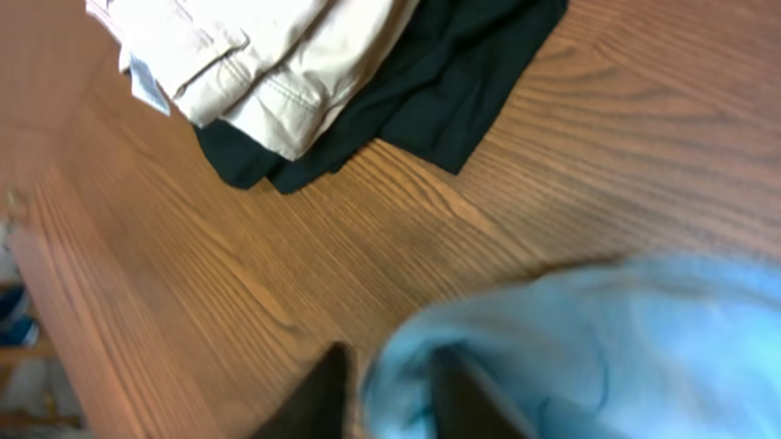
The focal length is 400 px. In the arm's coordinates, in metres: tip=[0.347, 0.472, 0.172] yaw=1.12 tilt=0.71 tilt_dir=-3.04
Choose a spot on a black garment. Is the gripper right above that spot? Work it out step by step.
Black garment: at (427, 105)
Going straight down, the gripper lands at: (500, 313)
Error right in the image ≈ -0.041 m
Error up in the image ≈ 0.139 m
Image right, in the arm's axes = (cos(yaw), sin(yaw)) = (cos(1.12), sin(1.12)) = (0.436, 0.900)
Image up, in the arm's axes = (-sin(yaw), cos(yaw)) = (-0.900, 0.436)
Move = error right * image right + error up * image up = -0.041 * (0.436, 0.900) + 0.139 * (-0.900, 0.436) = (-0.143, 0.024) m
Goal = tip + move = (0.347, 0.472) + (-0.143, 0.024) = (0.204, 0.496) m
Length of the move = sqrt((-0.143)^2 + 0.024^2) = 0.145 m
Lined up (within 0.02 m)? 0.145 >= 0.02, so no
